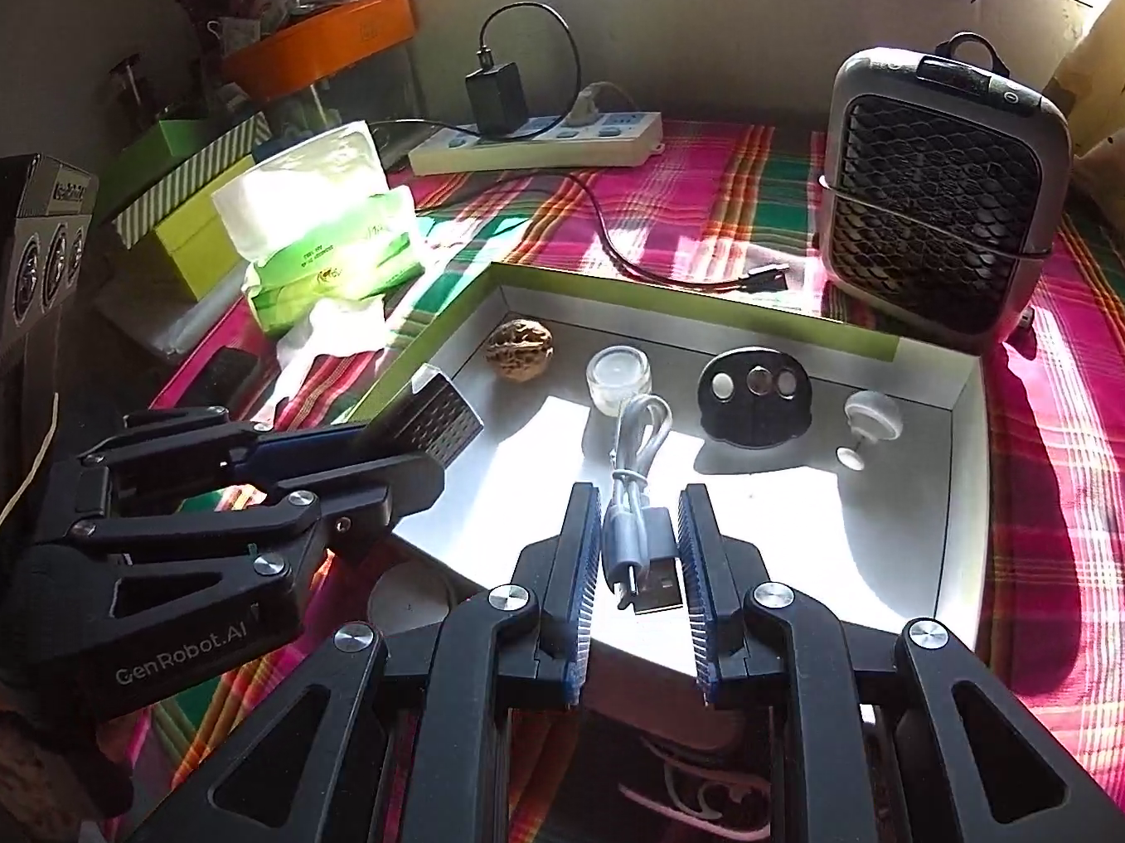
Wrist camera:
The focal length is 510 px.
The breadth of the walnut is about 3.0 centimetres.
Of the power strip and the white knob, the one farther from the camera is the power strip.
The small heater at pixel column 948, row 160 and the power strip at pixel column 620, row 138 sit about 28.1 centimetres from each other.
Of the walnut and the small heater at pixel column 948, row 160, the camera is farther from the walnut.
